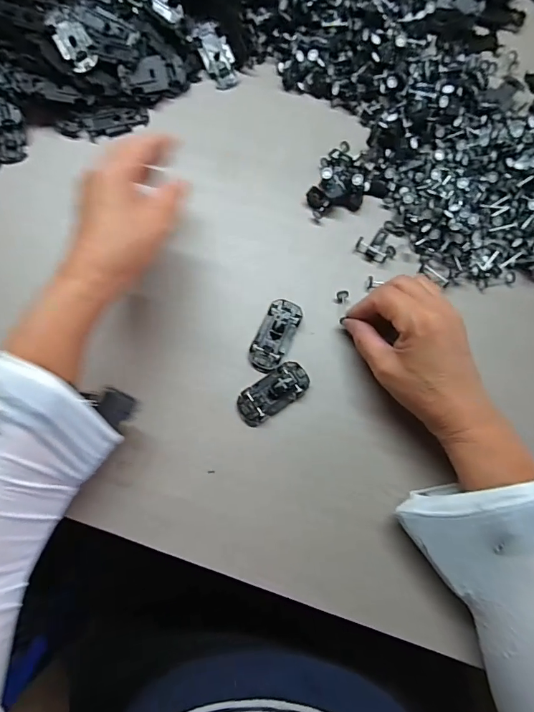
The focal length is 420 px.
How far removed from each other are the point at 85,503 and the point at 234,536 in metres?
0.124

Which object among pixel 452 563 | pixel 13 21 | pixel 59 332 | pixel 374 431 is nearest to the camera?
pixel 59 332

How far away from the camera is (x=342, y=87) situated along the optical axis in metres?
0.441

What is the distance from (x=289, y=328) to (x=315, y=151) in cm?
18.3

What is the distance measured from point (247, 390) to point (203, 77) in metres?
0.343

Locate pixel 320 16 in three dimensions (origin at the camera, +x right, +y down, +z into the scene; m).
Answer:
(0.053, -0.351, 0.460)

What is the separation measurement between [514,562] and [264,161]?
0.397m

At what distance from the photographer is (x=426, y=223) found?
15.91 inches

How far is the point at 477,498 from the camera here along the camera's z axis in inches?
11.56

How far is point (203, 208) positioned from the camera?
0.416m

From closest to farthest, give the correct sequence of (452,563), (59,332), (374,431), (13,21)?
(59,332), (452,563), (374,431), (13,21)

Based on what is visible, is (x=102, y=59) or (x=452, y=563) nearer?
(x=452, y=563)

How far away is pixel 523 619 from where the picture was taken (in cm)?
28.1

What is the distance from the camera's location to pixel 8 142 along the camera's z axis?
1.355 ft

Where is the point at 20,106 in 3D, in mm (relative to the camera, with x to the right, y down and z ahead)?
(-244, -245, 411)

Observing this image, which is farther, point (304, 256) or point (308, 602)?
point (304, 256)

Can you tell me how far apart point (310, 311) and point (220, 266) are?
0.318ft

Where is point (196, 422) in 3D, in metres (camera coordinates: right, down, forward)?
(-0.061, 0.057, 0.356)

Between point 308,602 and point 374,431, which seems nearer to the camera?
point 308,602

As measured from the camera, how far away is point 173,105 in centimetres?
44.6

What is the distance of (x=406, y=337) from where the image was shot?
0.321m

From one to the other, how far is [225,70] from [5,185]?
0.255 m

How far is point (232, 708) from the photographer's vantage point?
0.328 m
